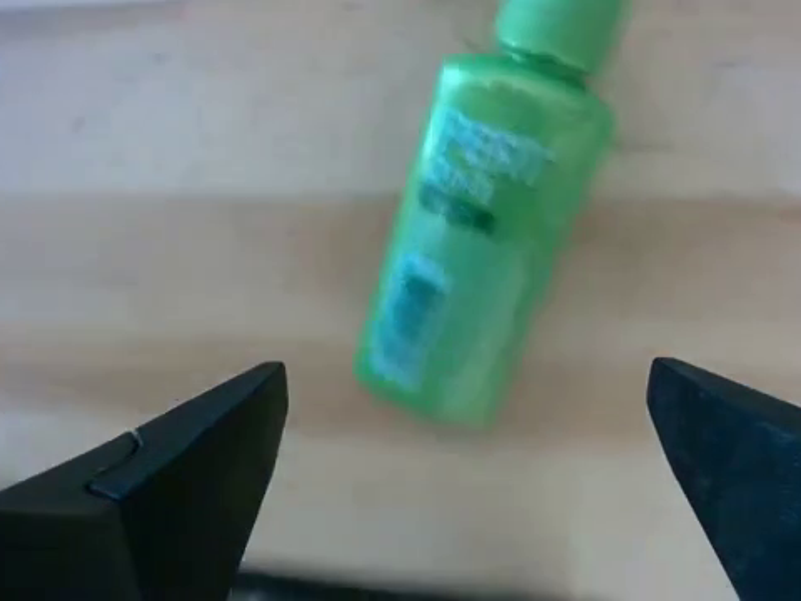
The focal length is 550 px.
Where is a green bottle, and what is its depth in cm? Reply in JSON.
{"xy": [519, 131], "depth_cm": 10.7}
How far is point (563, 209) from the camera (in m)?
0.114
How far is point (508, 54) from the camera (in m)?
0.106
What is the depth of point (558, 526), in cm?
17.7
